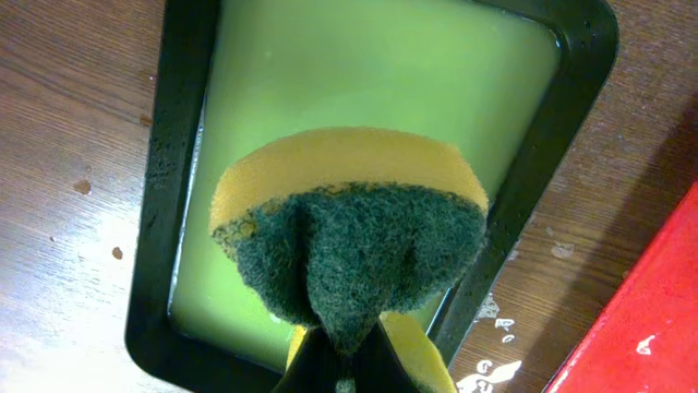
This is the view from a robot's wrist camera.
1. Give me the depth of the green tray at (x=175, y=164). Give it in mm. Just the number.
204
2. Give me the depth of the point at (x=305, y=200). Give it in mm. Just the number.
63
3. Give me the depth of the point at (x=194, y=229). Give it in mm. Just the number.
234
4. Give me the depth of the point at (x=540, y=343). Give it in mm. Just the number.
224
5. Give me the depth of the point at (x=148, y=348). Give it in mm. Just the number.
236
